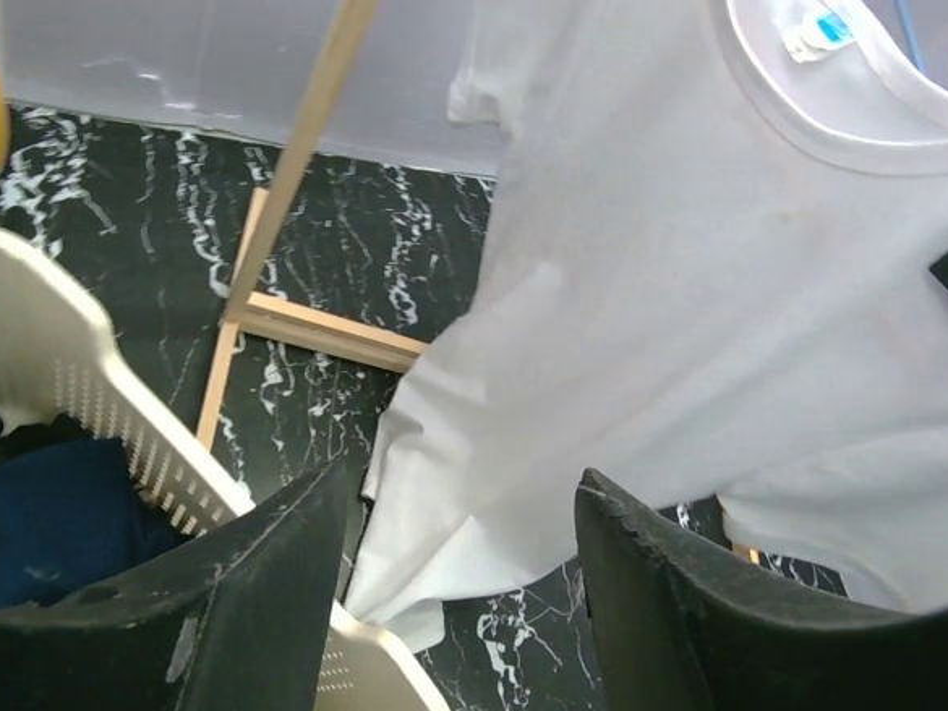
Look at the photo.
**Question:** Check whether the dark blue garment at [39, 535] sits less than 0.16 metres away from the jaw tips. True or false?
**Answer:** false

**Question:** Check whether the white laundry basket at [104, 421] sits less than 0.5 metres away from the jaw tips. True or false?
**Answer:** true

